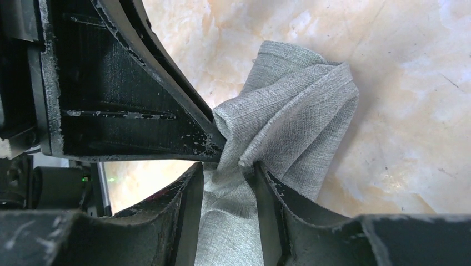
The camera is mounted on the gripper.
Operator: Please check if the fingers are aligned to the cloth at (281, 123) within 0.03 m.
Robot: no
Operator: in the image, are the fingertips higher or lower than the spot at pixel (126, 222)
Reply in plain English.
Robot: The fingertips are higher in the image.
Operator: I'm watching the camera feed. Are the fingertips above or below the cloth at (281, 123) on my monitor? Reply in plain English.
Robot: The fingertips appear below the cloth at (281, 123) in the image.
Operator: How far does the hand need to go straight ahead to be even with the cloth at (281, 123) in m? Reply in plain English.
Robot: The cloth at (281, 123): 0.007 m.
